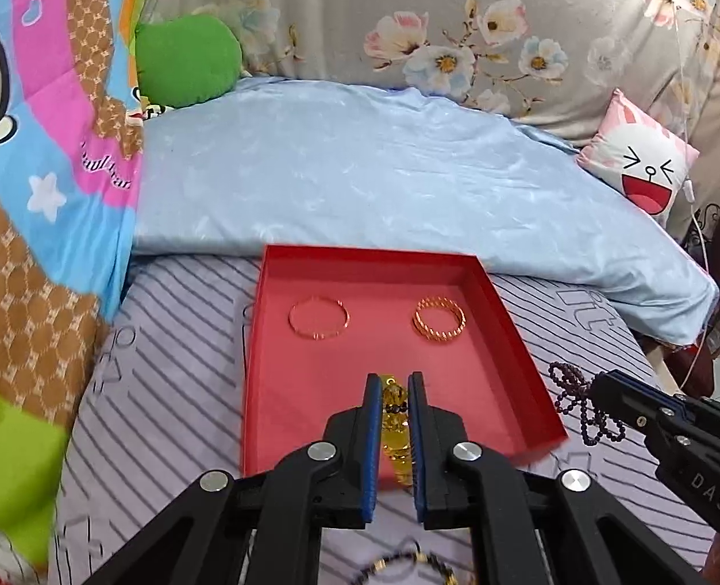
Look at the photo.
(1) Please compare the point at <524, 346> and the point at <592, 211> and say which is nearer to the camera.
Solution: point at <524, 346>
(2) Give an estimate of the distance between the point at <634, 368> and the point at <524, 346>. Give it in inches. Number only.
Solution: 8.8
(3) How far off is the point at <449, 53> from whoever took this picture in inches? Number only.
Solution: 34.6
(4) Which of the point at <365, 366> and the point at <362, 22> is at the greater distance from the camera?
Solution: point at <362, 22>
